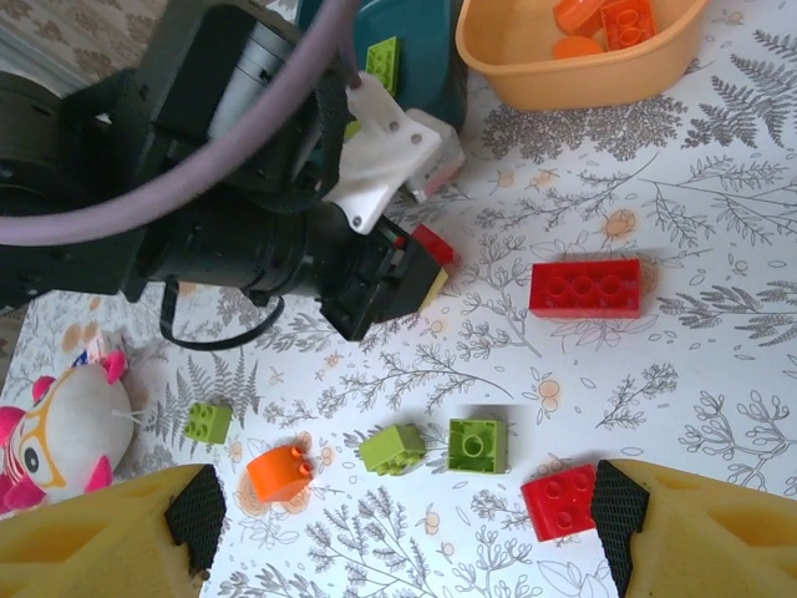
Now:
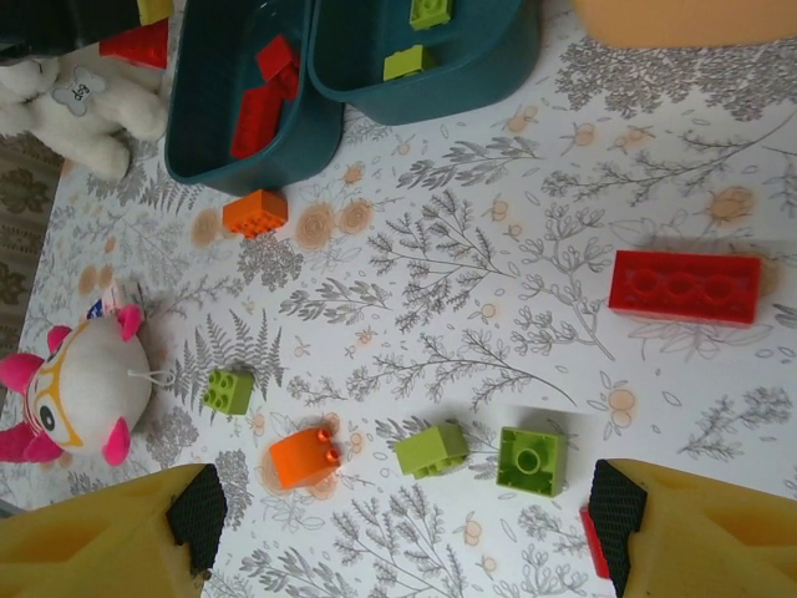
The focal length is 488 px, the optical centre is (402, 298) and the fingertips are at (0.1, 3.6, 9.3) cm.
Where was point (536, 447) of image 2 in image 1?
[480, 434]
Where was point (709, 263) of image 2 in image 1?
[602, 267]
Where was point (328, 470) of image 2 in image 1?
[301, 483]
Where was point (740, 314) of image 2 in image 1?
[628, 304]
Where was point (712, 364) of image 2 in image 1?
[616, 350]
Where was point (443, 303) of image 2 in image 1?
[399, 324]
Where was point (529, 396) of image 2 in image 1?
[474, 395]
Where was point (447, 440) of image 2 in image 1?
[404, 436]
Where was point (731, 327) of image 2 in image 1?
[627, 318]
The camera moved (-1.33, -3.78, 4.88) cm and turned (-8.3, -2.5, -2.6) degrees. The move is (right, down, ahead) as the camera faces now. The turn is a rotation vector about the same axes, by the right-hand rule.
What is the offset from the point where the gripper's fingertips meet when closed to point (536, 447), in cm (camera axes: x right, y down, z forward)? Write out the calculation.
Same point in image 1: (480, 434)
Lens distortion: small
With the camera's turn undone = (480, 434) rotated by (8.3, 2.5, 2.6) degrees = (495, 365)
Disparity in y = 365 - 447 = -82 px
Pixels from centre = 365 - 298 = 67 px
Depth = (focal length * move down - pixels from centre * move ahead) / disparity = (488 * (-3.78) - 67 * 4.88) / (-82) = (-1844.64 - 326.96) / (-82) = -2171.6 / (-82) = 26.5 cm
Right of the camera = (x - centre x) * depth / focal length = (536 - 402) * 26.5 / 488 = 7.3 cm
Down from the camera = (y - centre y) * depth / focal length = (447 - 298) * 26.5 / 488 = 8.1 cm
Offset = (right, down, depth) - fingertips = (7.3, 8.1, 26.5) - (0.1, 3.6, 9.3) = (7.2, 4.5, 17.2) cm
If I closed now, would that point be between the fingertips? no
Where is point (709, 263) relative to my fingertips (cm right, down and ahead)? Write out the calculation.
Same point in image 1: (602, 267)
Lens distortion: small
With the camera's turn undone = (602, 267) rotated by (8.3, 2.5, 2.6) degrees = (634, 204)
Disparity in x = 634 - 709 = -75 px
Pixels from centre = 634 - 402 = 232 px
Depth = (focal length * move right - pixels from centre * move ahead) / disparity = (488 * (-1.33) - 232 * 4.88) / (-75) = (-649.04 - 1132.16) / (-75) = -1781.2 / (-75) = 23.7 cm
Right of the camera ≈ 15.1 cm
Down from the camera ≈ -1.7 cm
Offset = (right, down, depth) - fingertips = (15.1, -1.7, 23.7) - (0.1, 3.6, 9.3) = (15.0, -5.3, 14.4) cm
If I closed now, would that point be between the fingertips? no
